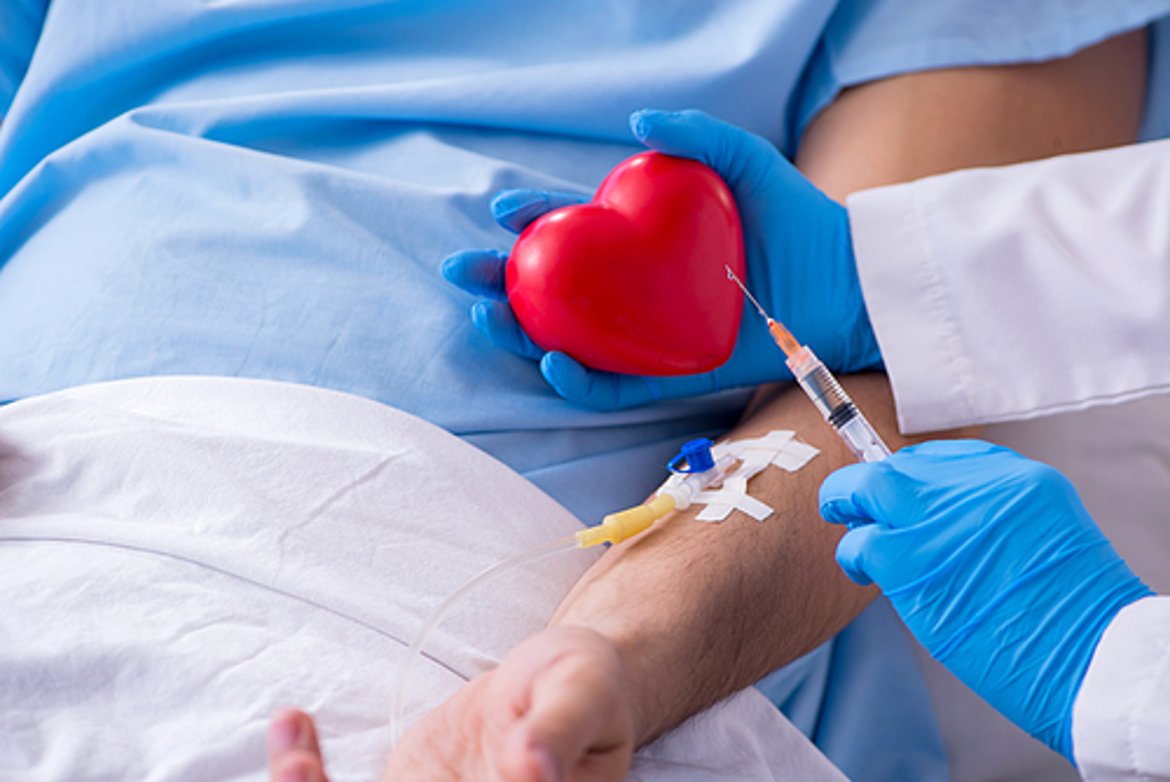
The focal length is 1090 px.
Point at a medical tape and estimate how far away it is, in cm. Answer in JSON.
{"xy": [749, 469], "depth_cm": 41.6}
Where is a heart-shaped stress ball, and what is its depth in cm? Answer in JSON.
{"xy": [635, 272], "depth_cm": 40.7}
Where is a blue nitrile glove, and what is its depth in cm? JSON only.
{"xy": [775, 270], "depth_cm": 45.8}
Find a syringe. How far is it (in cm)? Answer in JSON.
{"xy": [822, 389], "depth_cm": 40.0}
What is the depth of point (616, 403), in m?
0.443
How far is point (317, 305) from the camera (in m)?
0.433
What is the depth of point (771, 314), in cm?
46.6
